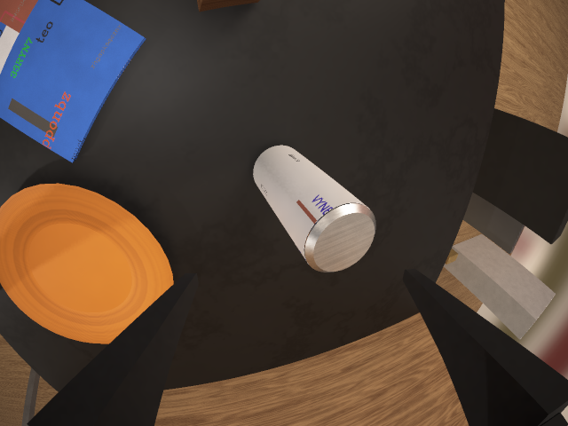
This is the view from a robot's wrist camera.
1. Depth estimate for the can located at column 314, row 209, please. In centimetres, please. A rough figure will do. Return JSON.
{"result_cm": 16}
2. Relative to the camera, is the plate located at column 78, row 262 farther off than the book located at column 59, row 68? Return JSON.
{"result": true}
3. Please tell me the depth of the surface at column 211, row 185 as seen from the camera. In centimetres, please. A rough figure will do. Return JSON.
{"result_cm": 26}
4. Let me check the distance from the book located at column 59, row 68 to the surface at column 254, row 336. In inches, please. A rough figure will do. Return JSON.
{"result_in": 17}
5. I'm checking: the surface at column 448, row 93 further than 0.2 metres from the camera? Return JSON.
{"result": true}
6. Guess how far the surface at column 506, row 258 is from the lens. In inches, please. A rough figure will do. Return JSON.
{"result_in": 77}
